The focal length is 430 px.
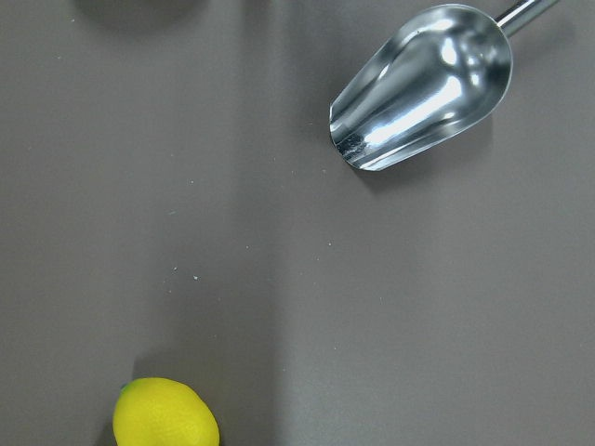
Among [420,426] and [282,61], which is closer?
[420,426]

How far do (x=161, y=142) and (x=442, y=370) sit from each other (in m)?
0.310

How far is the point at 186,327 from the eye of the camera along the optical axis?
36.9cm

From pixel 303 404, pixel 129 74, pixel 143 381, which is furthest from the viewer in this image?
pixel 129 74

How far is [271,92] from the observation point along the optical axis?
1.243 feet

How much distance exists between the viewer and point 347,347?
14.19 inches

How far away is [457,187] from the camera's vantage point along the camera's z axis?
14.33 inches

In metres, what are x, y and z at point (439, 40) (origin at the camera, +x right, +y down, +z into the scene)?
(0.112, -0.145, 0.343)

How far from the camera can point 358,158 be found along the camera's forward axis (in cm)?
35.9

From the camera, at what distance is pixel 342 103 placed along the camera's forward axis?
1.163 ft

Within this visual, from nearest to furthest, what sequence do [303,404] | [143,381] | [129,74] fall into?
[143,381] → [303,404] → [129,74]

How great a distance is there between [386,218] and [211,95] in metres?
0.188

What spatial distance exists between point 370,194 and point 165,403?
23.0cm

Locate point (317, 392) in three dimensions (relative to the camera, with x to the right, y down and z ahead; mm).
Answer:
(16, 143, 359)

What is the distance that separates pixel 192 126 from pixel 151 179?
60mm

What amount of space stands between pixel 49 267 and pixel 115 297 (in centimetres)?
6.6

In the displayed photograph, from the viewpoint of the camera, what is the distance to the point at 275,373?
362mm

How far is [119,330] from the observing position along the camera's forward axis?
0.372 metres

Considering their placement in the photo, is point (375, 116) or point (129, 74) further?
point (129, 74)

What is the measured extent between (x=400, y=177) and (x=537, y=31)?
174 mm

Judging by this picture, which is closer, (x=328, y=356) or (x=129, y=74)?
(x=328, y=356)

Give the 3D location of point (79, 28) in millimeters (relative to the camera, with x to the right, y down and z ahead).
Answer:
(-201, -178, 393)

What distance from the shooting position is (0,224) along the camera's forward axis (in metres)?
0.384
